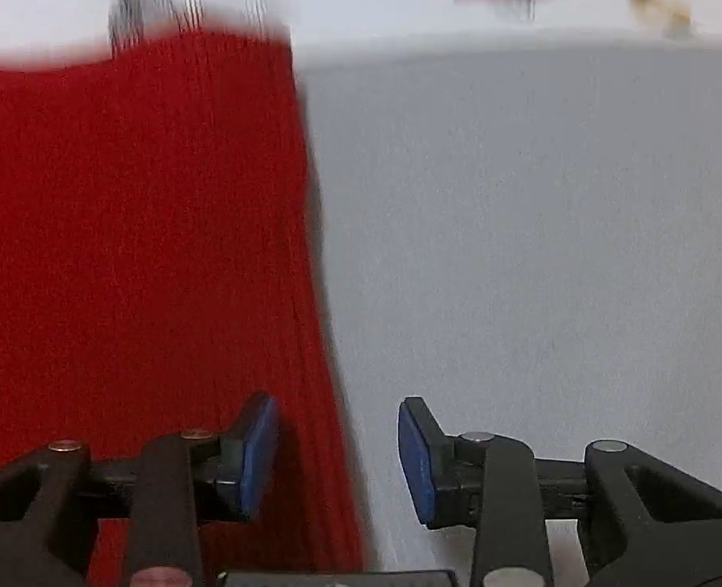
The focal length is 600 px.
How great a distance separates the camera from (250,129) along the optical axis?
0.836ft

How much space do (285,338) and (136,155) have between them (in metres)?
0.108

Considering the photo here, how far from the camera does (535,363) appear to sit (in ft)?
0.775

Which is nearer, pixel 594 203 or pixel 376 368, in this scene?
pixel 376 368

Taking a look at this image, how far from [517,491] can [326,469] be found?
4.09 inches

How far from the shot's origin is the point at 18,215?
23.0 cm

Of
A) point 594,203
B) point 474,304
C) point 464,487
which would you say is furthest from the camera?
point 594,203

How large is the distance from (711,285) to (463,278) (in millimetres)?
128

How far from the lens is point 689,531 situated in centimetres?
6.3

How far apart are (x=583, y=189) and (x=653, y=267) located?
5.5 centimetres

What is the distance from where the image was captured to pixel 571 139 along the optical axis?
1.007 ft

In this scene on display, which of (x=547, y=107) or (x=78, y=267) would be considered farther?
(x=547, y=107)

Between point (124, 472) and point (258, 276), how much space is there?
0.463 feet

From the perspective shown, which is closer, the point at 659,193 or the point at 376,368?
the point at 376,368

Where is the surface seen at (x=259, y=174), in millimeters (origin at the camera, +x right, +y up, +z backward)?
(-42, 50, -246)

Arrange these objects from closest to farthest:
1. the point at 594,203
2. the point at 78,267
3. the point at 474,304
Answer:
the point at 78,267 → the point at 474,304 → the point at 594,203

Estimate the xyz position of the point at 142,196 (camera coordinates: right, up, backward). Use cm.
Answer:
(-9.1, 4.0, -23.6)

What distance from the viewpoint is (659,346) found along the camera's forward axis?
240 millimetres

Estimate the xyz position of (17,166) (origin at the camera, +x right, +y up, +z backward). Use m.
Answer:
(-0.160, 0.058, -0.243)

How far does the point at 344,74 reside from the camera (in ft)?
1.062

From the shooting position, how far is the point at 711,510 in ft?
0.232

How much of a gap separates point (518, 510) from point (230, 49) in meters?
0.263

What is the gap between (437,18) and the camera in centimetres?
36.0
